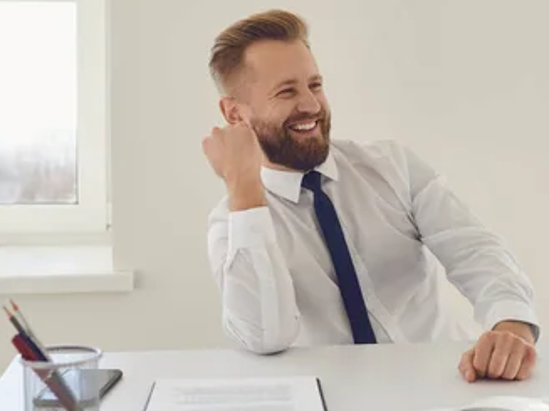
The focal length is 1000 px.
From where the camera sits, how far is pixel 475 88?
8.26ft

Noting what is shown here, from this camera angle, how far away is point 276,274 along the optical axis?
174 cm

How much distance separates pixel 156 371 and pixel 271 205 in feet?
2.03

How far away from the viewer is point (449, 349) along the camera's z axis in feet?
5.13

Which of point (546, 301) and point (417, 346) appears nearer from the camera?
point (417, 346)

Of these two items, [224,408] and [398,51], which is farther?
[398,51]

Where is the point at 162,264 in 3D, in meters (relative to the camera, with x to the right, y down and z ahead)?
(-0.27, 0.14, 2.43)

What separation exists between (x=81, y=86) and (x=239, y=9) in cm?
50

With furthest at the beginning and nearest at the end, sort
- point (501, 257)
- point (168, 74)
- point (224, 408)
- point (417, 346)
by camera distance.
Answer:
point (168, 74) → point (501, 257) → point (417, 346) → point (224, 408)

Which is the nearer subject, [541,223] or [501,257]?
[501,257]

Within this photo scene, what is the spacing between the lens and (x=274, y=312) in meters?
1.63

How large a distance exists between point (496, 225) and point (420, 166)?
20.3 inches

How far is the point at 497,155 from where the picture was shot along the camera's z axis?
253cm

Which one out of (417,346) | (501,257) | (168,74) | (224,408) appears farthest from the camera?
(168,74)

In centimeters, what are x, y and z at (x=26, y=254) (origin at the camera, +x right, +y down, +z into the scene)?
(-63, 12, 260)

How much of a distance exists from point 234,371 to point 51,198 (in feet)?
4.61

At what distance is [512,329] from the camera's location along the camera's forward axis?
65.1 inches

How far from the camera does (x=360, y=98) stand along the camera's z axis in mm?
2490

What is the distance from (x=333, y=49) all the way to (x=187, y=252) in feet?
2.01

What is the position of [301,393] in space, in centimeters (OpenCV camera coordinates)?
(3, 24, 127)

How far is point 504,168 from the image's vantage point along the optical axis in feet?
8.31

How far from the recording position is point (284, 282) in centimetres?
173

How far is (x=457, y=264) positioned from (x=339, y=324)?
0.89ft
